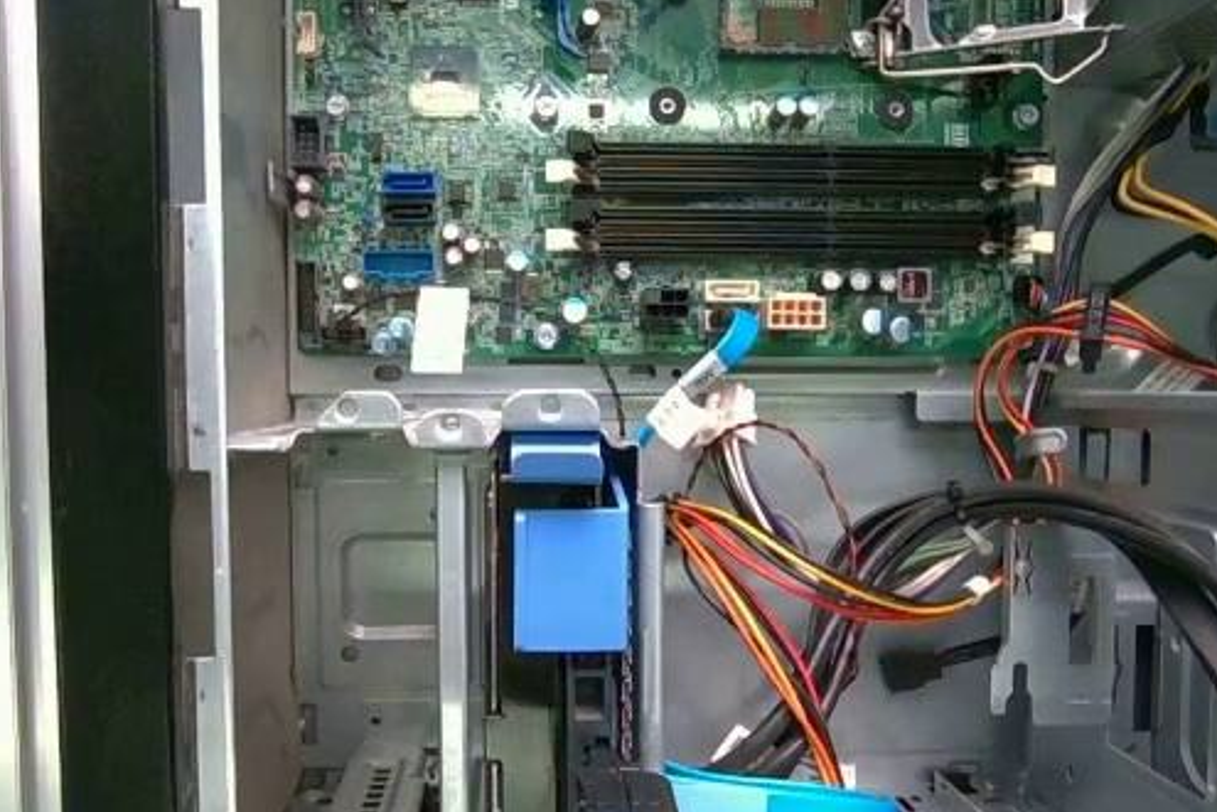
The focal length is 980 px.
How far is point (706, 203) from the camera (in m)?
0.311
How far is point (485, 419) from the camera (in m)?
0.174
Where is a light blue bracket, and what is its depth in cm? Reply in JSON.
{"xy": [760, 808], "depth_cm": 18.4}
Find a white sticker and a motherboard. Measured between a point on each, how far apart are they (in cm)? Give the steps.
White sticker: pixel (443, 306), depth ~ 25.6 cm
Motherboard: pixel (591, 102), depth ~ 31.0 cm
Difference across the image ~ 8.3 cm
Depth difference = 31.0 - 25.6 = 5.4 cm
Straight-line distance = sqrt(difference across the image**2 + depth difference**2) = sqrt(8.3**2 + 5.4**2) = 9.9 cm
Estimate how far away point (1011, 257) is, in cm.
31.6
